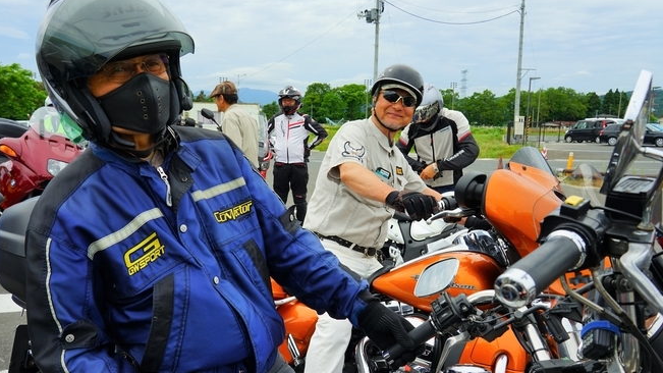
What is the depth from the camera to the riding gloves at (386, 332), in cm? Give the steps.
Opposite edges: (364, 306), (415, 356)
Real size across the view ~ 16.2 cm
Size in pixels = sqrt((415 - 364)**2 + (356 - 306)**2) = 71 px
Focal length ~ 540 px
Distance = focal length * real size / size in pixels = 540 * 16.2 / 71 = 123.2 cm
